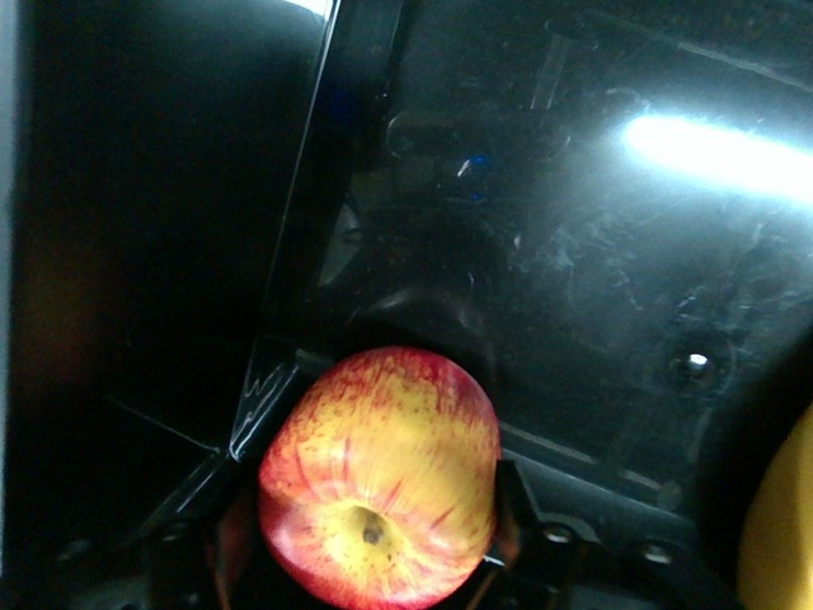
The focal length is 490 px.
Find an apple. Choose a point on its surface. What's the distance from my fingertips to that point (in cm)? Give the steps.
Where the fingertips would meet: at (379, 496), depth ≈ 16.4 cm
Apple: at (380, 477), depth ≈ 12.2 cm
Forward = object depth − fingertip depth = 12.2 − 16.4 = -4.2 cm
Right of the fingertips ≈ 0.3 cm
Down from the fingertips ≈ -2.1 cm
Total distance = √(forward² + right² + down²) = √((-4.2)² + 0.3² + (-2.1)²) = 4.7 cm
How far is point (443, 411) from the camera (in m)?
0.135
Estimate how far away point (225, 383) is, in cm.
17.7
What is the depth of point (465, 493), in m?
0.126
